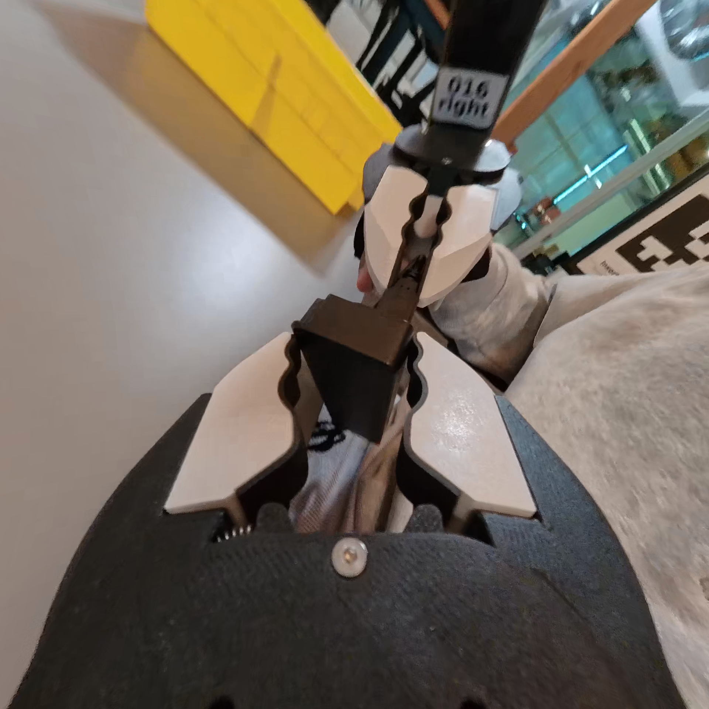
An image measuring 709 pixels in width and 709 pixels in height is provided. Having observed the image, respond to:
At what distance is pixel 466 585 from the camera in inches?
1.84

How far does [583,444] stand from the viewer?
203 millimetres

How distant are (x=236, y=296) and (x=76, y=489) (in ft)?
0.45

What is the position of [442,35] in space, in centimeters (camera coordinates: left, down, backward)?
(-36.6, -132.1, -123.3)

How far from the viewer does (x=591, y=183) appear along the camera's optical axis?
450.0 cm

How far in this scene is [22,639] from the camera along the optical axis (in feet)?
0.29

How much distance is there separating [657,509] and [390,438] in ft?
0.62

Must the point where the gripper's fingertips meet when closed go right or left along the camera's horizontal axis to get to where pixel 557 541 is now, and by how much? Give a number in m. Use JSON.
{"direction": "right", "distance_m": 0.040}

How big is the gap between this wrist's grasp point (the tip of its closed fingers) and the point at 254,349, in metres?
0.08

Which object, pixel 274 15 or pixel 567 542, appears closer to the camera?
pixel 567 542

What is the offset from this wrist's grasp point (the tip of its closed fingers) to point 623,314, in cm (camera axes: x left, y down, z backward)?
(-23.0, -2.5, -10.8)

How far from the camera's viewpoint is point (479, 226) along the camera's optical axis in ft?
0.50

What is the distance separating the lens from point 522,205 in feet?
15.62

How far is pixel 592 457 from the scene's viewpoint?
0.19m

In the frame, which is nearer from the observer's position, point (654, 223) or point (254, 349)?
point (254, 349)

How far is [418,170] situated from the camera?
182 mm

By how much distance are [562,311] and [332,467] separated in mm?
297

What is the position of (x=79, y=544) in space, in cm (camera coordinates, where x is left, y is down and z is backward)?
(9.6, 6.6, -10.3)

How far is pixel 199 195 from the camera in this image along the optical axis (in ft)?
0.78

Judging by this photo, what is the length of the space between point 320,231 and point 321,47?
1.023 ft

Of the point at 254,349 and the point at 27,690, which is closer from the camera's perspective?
the point at 27,690

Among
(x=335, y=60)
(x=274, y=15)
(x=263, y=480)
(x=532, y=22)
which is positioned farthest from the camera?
(x=335, y=60)

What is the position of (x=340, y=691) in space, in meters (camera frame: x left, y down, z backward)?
(0.002, 0.042, -0.037)

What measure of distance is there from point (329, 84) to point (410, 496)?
0.38 metres

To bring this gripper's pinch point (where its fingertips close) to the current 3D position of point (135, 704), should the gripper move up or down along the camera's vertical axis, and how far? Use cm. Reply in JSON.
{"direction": "down", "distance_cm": 5.2}

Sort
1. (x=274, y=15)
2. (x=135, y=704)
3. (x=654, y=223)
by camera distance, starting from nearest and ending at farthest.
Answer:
(x=135, y=704)
(x=274, y=15)
(x=654, y=223)

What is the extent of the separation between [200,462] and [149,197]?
0.21m
